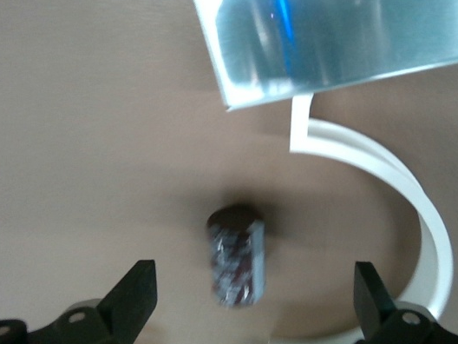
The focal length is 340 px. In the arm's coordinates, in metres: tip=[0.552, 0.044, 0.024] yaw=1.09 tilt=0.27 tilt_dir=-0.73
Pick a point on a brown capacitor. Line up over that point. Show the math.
Brown capacitor: at (235, 227)
Spot straight below the gripper: (256, 268)
Error right in the image ≈ -0.010 m
Error up in the image ≈ 0.022 m
Image right, in the arm's axes = (cos(yaw), sin(yaw)) = (cos(1.09), sin(1.09)) = (0.462, 0.887)
Image up, in the arm's axes = (-sin(yaw), cos(yaw)) = (-0.887, 0.462)
Move = error right × image right + error up × image up = -0.010 × (0.462, 0.887) + 0.022 × (-0.887, 0.462) = (-0.024, 0.001) m
Target = tip + move = (0.552, 0.044) + (-0.024, 0.001) = (0.528, 0.045) m
Length of the move = √((-0.024)² + 0.001²) = 0.024 m
Lined up before moving (within 0.02 m)? 0.024 ≥ 0.02, so no
